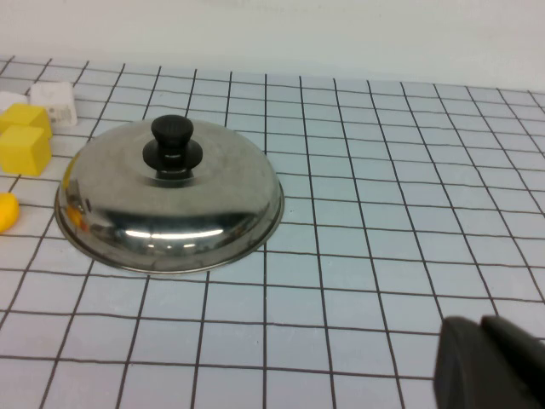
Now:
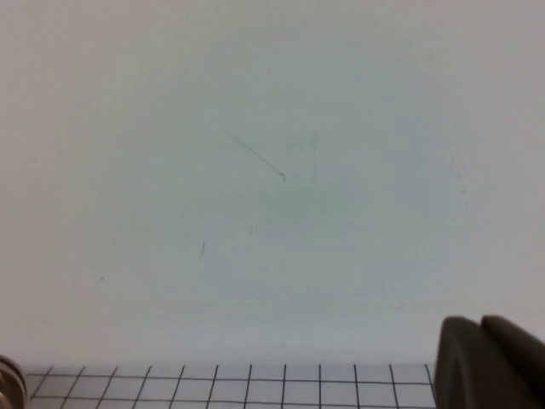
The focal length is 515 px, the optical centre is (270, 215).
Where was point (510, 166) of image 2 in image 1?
out of view
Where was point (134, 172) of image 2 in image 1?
out of view
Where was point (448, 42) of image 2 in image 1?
out of view
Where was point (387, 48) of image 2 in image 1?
out of view
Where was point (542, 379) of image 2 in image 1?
on the gripper
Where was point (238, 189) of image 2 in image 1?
out of view
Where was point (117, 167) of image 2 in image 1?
out of view
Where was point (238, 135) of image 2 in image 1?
out of view
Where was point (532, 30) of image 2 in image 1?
out of view
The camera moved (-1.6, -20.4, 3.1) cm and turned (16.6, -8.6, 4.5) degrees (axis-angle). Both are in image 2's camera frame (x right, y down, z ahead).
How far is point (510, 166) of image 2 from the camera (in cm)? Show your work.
Match in image 1: out of view, so can't triangulate
Depth ≈ 59.4 cm
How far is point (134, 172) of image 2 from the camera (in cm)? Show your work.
Match in image 1: out of view, so can't triangulate
Depth ≈ 62.1 cm
